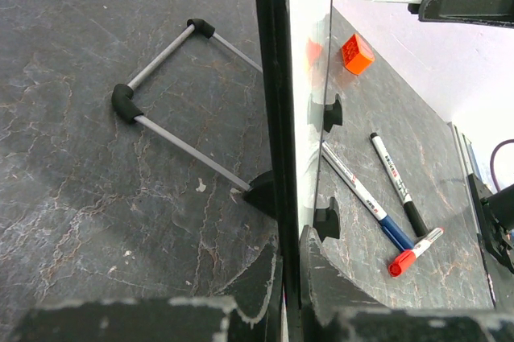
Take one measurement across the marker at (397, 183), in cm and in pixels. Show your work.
Physical size ≈ 13.7 cm
Opposite edges: (371, 133), (424, 235)
Size in the image = √((424 - 371)² + (235 - 133)²) = 115 px
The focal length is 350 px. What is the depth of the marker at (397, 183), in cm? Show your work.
Depth = focal length · physical size / size in the image = 350 · 13.7 / 115 = 41.7 cm
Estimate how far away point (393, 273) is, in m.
0.303
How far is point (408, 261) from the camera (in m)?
0.318
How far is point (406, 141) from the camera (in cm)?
52.4
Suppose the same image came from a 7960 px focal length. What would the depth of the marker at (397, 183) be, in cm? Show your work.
Depth = focal length · physical size / size in the image = 7960 · 13.7 / 115 = 948.3 cm
